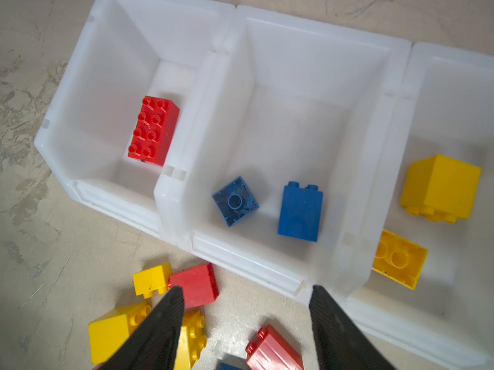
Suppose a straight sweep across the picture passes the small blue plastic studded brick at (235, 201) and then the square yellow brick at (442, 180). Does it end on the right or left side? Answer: Right
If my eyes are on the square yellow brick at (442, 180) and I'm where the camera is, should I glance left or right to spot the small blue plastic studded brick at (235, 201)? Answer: Left
